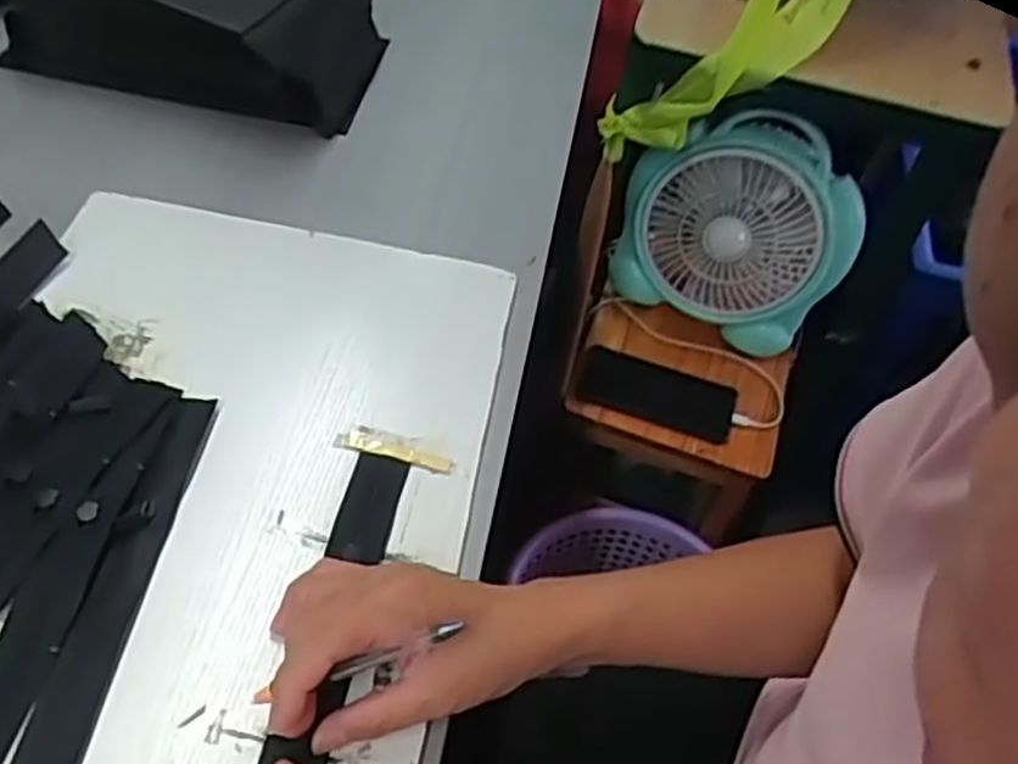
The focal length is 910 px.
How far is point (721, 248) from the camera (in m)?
0.959
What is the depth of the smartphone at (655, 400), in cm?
99.8
